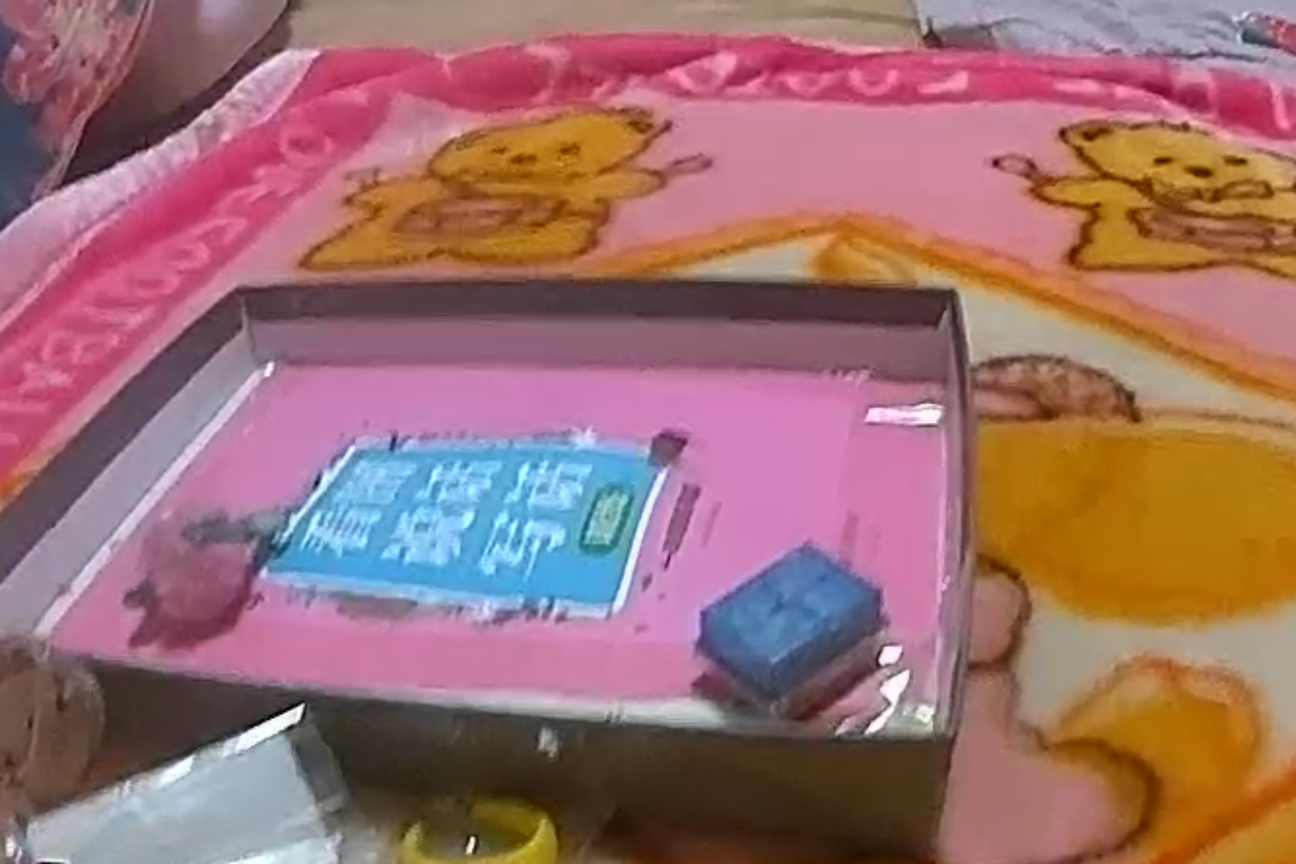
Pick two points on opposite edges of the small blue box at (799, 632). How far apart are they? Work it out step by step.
Actual span ≈ 3.5 cm
Edge pixels: (749, 581), (843, 676)
Span in pixels = √((843 − 749)² + (676 − 581)²) = 134 px
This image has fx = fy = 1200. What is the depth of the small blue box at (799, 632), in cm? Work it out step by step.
Depth = focal length × actual span ÷ span in pixels = 1200 × 3.5 ÷ 134 = 31.3 cm
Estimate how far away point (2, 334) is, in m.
0.598
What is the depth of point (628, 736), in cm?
27.0
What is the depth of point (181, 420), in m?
0.466
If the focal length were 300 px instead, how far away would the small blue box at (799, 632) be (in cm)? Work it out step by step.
Depth = focal length × actual span ÷ span in pixels = 300 × 3.5 ÷ 134 = 7.8 cm
